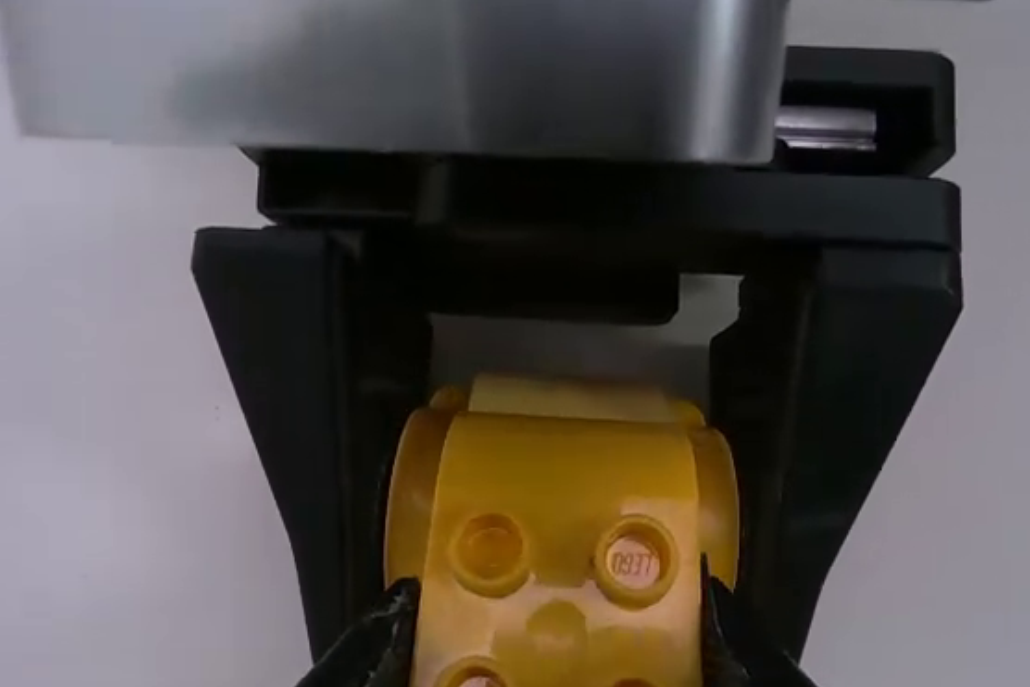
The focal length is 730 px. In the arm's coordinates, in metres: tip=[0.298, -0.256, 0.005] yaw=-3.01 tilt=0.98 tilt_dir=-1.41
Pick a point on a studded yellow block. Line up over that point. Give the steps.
Studded yellow block: pixel (552, 532)
Spot straight below the gripper: (545, 621)
Gap right in the picture: about 0.002 m
Gap up in the picture: about 0.008 m
Picture right, in the arm's axes = (cos(yaw), sin(yaw)) = (cos(-3.01), sin(-3.01)) = (-0.991, -0.131)
Picture up, in the arm's axes = (-sin(yaw), cos(yaw)) = (0.131, -0.991)
Move = gap right * picture right + gap up * picture up = 0.002 * (-0.991, -0.131) + 0.008 * (0.131, -0.991) = (-0.001, -0.008) m
New position = tip + move = (0.298, -0.256) + (-0.001, -0.008) = (0.297, -0.264) m
Length of the move = sqrt((-0.001)^2 + (-0.008)^2) = 0.008 m
Lined up before moving (within 0.02 m)? 0.008 < 0.02, so yes
